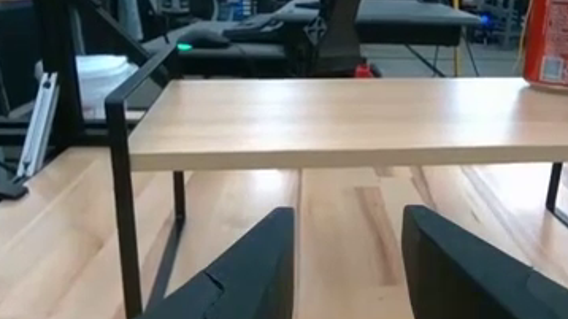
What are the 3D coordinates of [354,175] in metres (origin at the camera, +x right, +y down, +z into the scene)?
(0.090, 0.019, 0.649)

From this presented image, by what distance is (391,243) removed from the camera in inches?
19.26

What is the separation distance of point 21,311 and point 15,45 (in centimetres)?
264.7

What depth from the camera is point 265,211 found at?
555mm

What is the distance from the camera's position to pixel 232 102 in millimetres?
407

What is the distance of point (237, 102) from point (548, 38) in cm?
25.0

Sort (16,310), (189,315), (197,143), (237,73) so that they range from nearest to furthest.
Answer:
(189,315)
(197,143)
(16,310)
(237,73)

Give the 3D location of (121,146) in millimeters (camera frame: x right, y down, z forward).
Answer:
(-89, -7, 287)

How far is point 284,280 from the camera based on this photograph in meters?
0.088

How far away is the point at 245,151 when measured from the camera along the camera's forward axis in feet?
1.010

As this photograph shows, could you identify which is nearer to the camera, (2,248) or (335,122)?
(335,122)

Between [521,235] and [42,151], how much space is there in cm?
57.6

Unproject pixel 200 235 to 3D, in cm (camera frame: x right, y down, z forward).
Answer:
(-8.0, 7.3, 50.9)

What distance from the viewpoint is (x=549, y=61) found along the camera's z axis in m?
0.395

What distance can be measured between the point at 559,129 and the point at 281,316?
1.056 ft

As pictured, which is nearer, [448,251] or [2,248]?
[448,251]

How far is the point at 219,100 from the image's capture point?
1.351 feet

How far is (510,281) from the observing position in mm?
70

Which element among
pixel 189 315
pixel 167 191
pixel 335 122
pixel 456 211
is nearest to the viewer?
pixel 189 315

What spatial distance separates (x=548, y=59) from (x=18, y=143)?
679 mm

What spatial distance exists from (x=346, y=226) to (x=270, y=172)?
16.4 cm

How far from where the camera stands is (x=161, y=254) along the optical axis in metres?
0.474

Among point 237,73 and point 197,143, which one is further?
point 237,73
